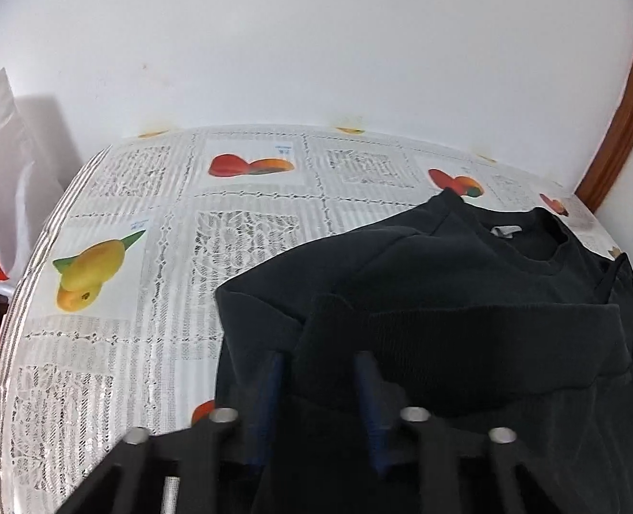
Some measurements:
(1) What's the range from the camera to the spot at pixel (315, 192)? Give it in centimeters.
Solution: Estimated at 25.3 centimeters.
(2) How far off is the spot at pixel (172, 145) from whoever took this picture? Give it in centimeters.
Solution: Depth: 28.5 centimeters.
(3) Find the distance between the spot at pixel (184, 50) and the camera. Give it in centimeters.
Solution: Maybe 25.0 centimeters.
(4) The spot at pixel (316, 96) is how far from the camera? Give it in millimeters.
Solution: 329 millimeters.
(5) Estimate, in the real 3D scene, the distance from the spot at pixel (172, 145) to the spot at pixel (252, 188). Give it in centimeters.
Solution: roughly 13.0 centimeters
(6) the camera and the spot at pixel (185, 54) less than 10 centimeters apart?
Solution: Nope.
